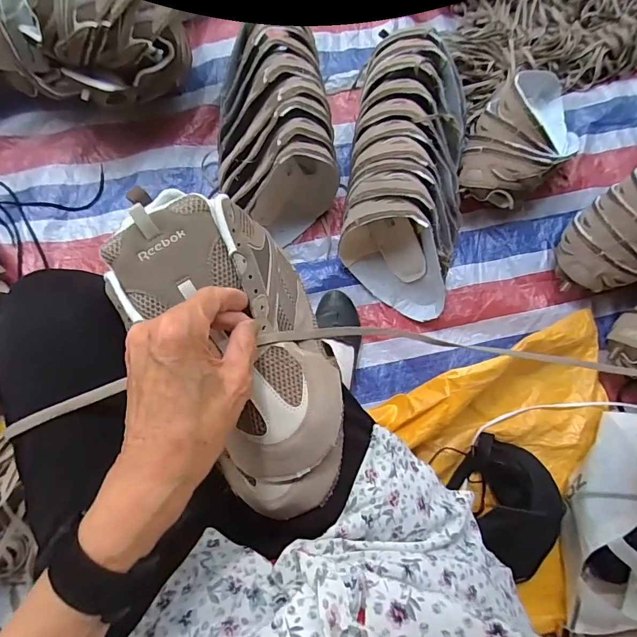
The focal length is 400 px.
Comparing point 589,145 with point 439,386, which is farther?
point 589,145

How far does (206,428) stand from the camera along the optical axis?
0.22 metres

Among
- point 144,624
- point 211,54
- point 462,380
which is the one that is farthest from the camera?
point 211,54

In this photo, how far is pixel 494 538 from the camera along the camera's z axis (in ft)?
2.46

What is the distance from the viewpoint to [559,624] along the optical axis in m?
0.70

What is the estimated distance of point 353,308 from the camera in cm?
78.5

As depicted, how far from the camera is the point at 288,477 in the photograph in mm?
296

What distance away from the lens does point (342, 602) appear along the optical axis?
236 mm

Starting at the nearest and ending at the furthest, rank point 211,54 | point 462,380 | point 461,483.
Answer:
point 462,380
point 461,483
point 211,54

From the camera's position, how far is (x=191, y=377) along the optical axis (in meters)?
0.23

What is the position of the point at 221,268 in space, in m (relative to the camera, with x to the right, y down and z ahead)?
(-0.073, -0.038, 0.304)

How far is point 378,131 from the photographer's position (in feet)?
2.46

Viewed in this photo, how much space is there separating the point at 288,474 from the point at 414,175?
555 mm

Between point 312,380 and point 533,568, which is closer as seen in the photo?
point 312,380

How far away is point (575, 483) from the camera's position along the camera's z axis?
0.73 metres

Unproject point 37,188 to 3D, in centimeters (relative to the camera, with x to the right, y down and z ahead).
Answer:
(-57.3, -26.4, 81.6)

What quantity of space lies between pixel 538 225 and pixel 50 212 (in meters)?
1.02

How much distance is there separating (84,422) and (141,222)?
0.497 ft

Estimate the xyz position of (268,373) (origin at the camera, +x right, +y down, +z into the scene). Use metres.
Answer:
(-0.037, 0.041, 0.299)

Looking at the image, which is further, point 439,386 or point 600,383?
point 600,383

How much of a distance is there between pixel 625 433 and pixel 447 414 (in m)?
0.36

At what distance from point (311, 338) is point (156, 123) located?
0.75 m

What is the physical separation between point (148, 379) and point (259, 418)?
0.09 metres
